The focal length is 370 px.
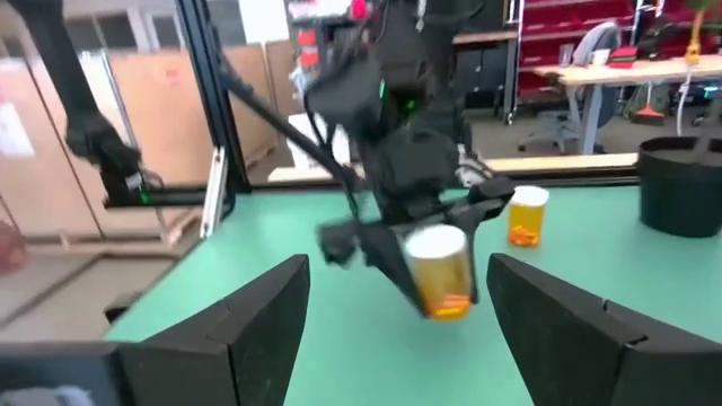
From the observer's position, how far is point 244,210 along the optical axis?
61.1 cm

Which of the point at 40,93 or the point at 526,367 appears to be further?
the point at 40,93

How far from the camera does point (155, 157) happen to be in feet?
6.75

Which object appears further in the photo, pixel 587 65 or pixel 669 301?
pixel 587 65

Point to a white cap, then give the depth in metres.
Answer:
(437, 243), 0.276 metres

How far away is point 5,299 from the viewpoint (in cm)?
189.2

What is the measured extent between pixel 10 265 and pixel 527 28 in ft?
14.54

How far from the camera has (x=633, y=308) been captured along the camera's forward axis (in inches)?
13.37

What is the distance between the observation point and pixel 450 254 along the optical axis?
26.2 centimetres

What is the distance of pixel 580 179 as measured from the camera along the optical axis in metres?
0.59

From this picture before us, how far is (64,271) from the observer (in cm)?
209.6

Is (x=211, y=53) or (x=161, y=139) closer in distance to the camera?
(x=211, y=53)

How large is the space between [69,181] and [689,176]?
8.846 ft

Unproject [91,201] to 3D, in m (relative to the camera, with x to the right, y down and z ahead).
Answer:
(-1.629, -0.019, 2.170)

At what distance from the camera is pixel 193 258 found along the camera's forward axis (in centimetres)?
48.8

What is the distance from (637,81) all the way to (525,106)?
5.319ft

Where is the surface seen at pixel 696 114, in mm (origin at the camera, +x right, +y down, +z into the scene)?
(2842, -768, 3089)

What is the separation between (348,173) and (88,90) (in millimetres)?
469
